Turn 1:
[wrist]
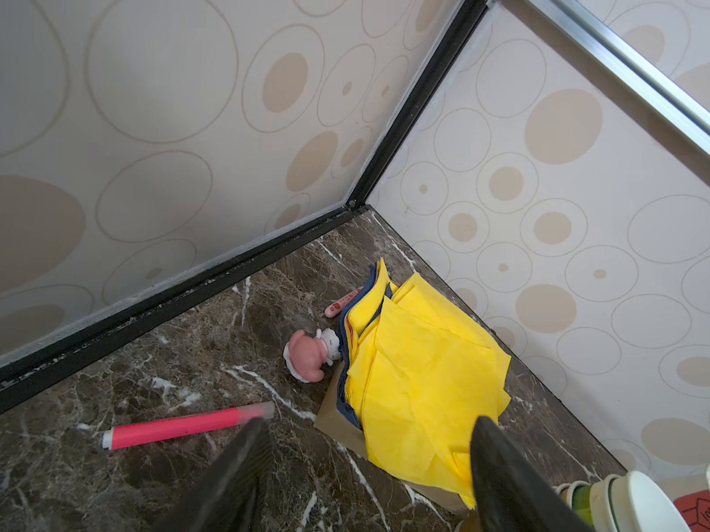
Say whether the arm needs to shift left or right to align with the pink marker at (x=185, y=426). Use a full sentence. Measured against the claw, the pink marker at (x=185, y=426) lies left.
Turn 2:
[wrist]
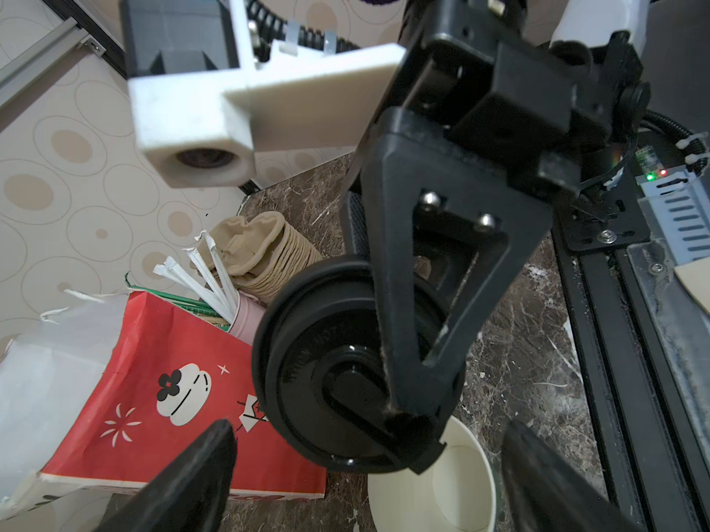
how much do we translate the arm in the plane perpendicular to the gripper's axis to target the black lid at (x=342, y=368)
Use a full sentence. The horizontal and vertical correction to target the black lid at (x=342, y=368) is 0.9 centimeters to the left and 0.7 centimeters up.
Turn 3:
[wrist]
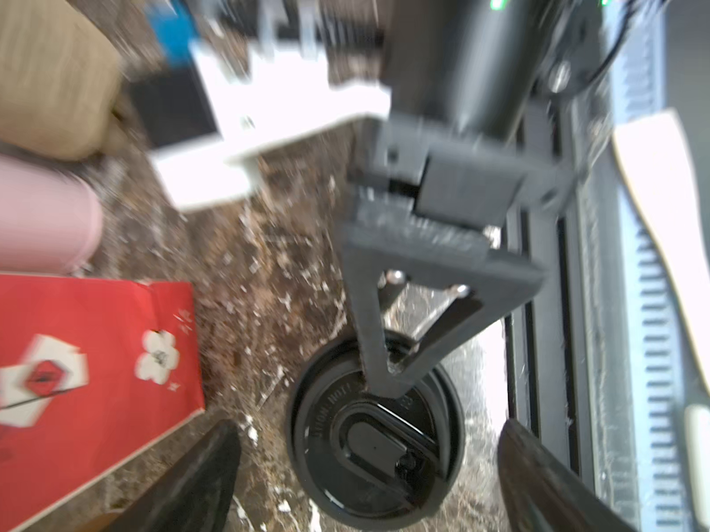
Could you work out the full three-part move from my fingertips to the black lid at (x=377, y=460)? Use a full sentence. Getting the fingertips onto the black lid at (x=377, y=460) requires moving 0.4 centimeters to the right, 4.4 centimeters down and 1.9 centimeters forward.
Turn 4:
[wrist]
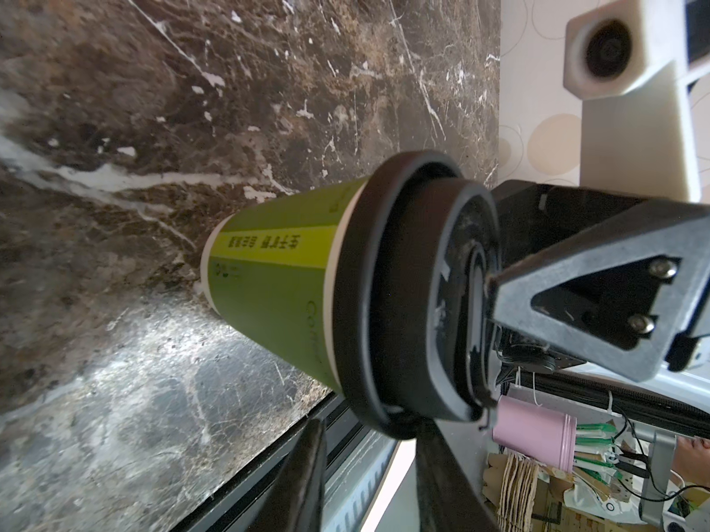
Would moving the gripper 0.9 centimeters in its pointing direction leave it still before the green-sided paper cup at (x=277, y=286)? yes
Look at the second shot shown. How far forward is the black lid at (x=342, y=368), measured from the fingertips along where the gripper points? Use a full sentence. The approach-axis offset between the TCP and the black lid at (x=342, y=368) is 1.9 centimeters.
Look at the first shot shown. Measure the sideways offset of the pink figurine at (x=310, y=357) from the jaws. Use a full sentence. The left/right gap between the gripper fingers and the pink figurine at (x=310, y=357) measures 6.5 centimeters to the left.
